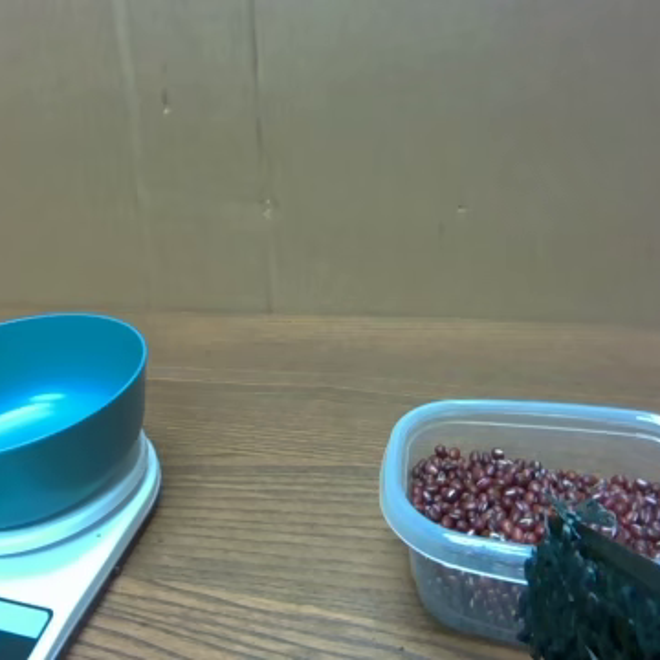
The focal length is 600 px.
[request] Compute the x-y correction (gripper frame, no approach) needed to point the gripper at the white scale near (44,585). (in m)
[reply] Left by 0.107m, down by 0.178m.
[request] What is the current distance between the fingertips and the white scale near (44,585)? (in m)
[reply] Roughly 0.257m.
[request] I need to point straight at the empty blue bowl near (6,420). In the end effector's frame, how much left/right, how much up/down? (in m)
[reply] Left by 0.172m, down by 0.160m.
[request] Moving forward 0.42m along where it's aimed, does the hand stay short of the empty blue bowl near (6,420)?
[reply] No.
